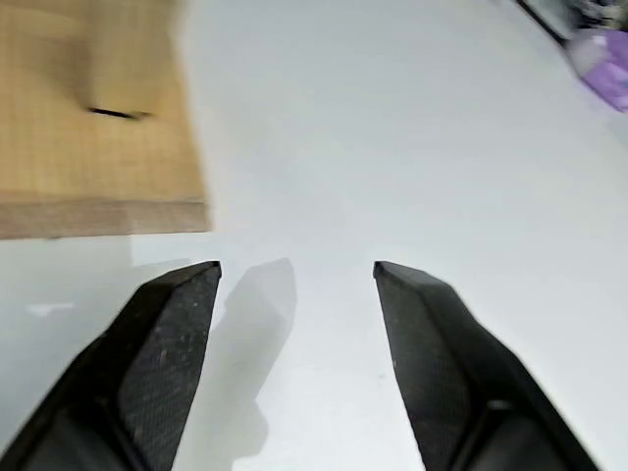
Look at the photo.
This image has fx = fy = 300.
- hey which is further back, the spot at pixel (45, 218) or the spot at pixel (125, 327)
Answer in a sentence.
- The spot at pixel (45, 218) sits farther back.
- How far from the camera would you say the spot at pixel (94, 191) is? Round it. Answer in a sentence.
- That's 10 cm.
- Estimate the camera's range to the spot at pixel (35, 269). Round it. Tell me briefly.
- About 10 cm from the camera.
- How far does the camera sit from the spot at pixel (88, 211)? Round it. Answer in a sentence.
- Its depth is about 10 cm.
